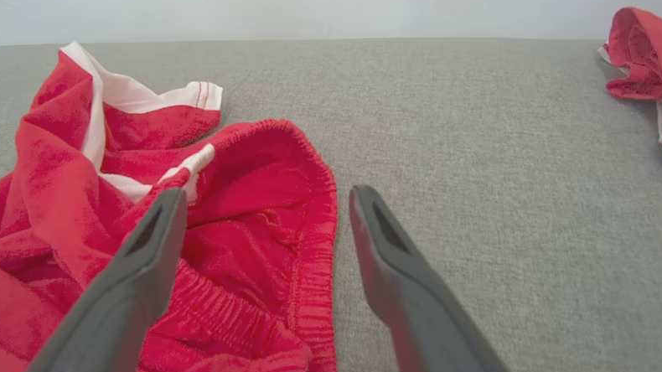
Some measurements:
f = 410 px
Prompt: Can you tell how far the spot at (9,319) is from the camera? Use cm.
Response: 15.2 centimeters

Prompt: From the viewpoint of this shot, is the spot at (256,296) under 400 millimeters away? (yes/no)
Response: Yes

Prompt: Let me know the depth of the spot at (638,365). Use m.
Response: 0.159 meters

